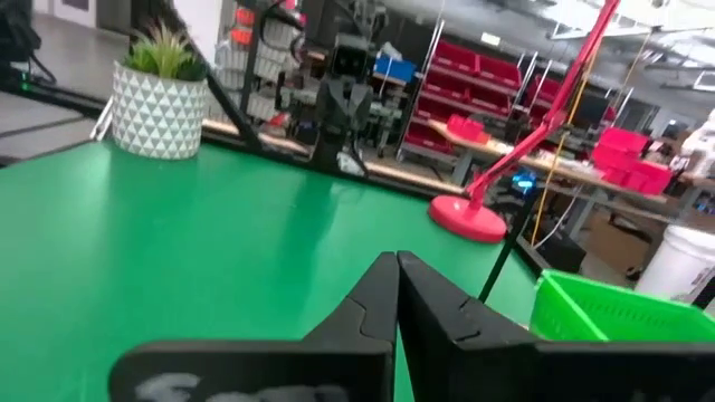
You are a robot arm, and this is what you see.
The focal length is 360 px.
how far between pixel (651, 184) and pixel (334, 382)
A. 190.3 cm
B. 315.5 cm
B. 315.5 cm
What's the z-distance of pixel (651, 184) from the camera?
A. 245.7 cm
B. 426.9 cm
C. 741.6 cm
A. 245.7 cm
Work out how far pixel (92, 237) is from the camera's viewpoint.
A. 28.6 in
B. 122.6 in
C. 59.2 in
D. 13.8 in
D. 13.8 in
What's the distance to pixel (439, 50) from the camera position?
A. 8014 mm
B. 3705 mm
B. 3705 mm
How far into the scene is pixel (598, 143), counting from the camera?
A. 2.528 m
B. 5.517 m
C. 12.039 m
A. 2.528 m
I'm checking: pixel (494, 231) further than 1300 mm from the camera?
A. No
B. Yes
A. No
